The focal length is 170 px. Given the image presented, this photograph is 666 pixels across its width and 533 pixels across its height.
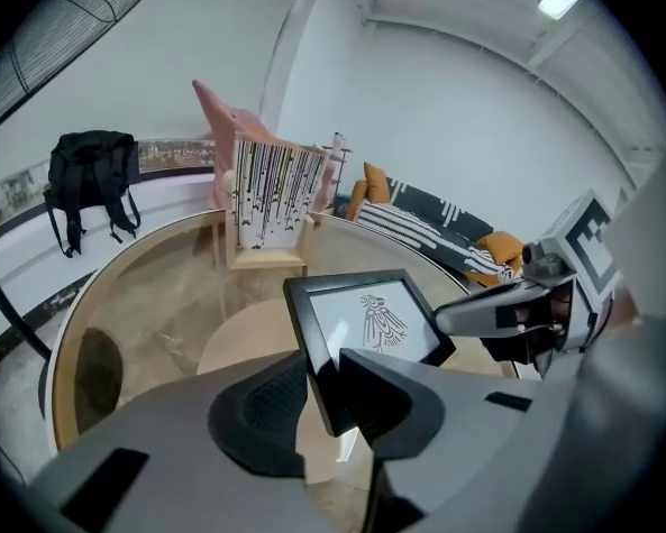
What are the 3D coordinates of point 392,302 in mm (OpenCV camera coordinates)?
(51, 30, 139)

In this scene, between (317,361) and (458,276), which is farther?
(458,276)

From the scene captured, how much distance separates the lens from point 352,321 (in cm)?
12.0

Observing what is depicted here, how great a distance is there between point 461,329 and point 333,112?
2114 mm

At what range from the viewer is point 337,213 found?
72.39 inches

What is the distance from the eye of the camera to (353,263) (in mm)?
438

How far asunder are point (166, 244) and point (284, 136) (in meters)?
1.302

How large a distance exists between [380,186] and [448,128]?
42.97 inches

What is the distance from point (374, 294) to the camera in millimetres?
136

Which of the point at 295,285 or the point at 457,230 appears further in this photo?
the point at 457,230

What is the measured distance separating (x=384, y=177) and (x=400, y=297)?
1762 mm

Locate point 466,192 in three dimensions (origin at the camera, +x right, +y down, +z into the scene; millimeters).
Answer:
(1463, -805, 1508)

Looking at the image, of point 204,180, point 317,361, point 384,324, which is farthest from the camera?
point 204,180

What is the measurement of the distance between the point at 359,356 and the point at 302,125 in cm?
166.6

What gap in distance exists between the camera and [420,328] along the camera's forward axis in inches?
5.39

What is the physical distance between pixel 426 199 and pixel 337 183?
3.185ft

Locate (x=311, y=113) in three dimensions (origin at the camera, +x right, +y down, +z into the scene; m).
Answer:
(-0.171, -1.343, 1.181)

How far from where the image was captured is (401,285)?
15.0cm

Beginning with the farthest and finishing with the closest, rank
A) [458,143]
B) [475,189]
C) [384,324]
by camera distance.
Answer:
[475,189] → [458,143] → [384,324]

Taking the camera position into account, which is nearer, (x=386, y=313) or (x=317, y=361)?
(x=317, y=361)

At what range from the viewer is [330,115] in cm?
141.1

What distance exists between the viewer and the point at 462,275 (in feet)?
4.449

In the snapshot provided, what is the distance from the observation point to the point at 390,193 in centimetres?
175.1
